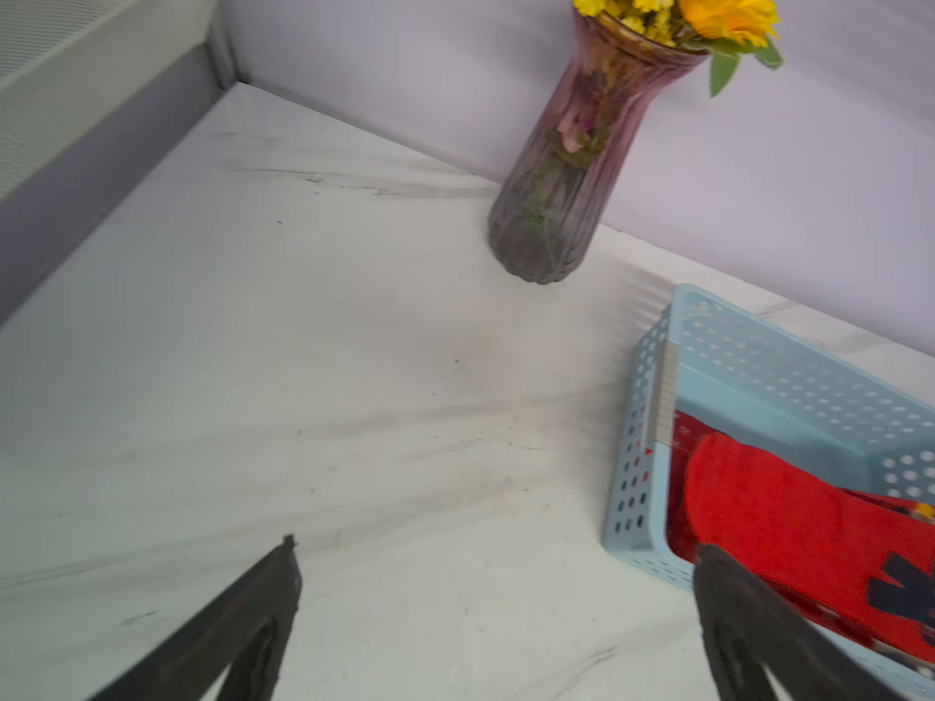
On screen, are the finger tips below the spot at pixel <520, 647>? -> No.
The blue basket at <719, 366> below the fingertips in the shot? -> No.
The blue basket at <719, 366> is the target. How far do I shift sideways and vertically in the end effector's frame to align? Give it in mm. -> Right: 211 mm, down: 102 mm.
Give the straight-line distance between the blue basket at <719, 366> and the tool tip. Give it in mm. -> Roughly 359 mm.
